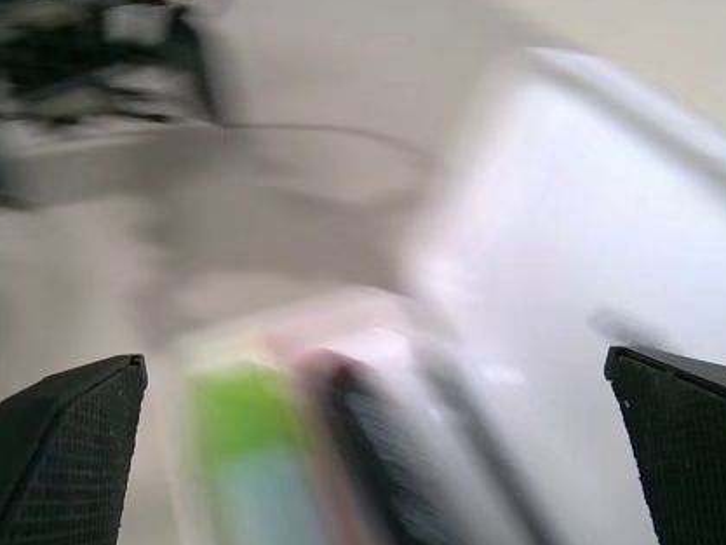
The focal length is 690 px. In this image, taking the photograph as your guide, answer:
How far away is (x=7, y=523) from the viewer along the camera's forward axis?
56 mm

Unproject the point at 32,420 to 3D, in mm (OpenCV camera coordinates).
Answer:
(-34, 15, 68)

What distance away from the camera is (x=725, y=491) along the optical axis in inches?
2.94

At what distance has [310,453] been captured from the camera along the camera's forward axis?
0.727ft

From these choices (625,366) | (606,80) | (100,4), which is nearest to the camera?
(625,366)

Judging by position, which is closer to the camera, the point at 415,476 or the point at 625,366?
the point at 625,366

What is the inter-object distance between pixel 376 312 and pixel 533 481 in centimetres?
9.2

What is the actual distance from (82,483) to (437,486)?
0.15m

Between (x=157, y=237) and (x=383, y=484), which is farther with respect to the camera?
(x=157, y=237)

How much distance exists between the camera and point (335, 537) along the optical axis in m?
0.20

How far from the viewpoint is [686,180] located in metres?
0.16

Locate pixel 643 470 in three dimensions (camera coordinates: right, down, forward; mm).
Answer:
(38, 27, 94)

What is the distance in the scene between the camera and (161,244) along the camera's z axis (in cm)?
33.1

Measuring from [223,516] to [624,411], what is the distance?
0.14m

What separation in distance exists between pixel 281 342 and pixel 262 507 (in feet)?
0.24

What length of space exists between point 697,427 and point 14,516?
73mm

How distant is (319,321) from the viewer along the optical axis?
272 mm

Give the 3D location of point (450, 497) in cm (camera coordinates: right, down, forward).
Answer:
(2.6, 6.7, 20.4)

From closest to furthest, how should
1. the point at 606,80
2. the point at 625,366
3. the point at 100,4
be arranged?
the point at 625,366, the point at 606,80, the point at 100,4

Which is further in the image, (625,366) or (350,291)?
(350,291)

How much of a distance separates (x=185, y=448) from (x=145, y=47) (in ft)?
0.55

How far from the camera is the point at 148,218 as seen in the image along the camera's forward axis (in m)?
0.35

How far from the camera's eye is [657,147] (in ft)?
0.55
